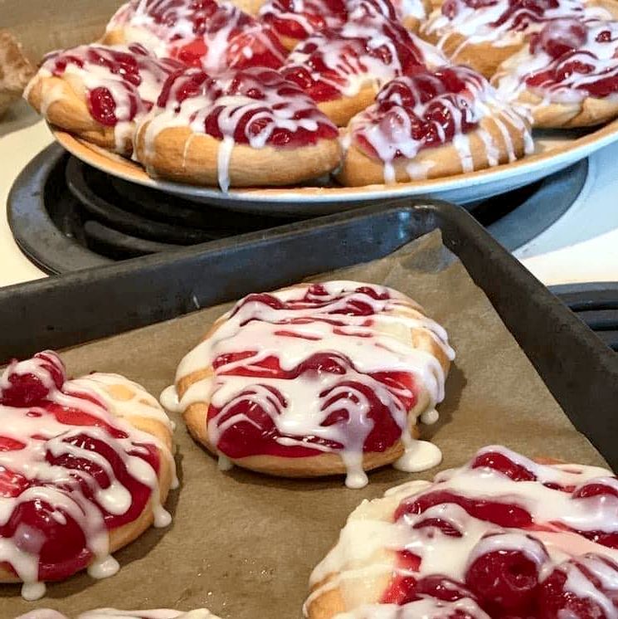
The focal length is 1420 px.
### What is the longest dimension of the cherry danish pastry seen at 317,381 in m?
0.090

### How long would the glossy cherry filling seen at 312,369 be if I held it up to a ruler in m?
0.064

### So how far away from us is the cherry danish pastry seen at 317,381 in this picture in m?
0.449

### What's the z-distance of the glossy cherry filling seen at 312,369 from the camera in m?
0.450

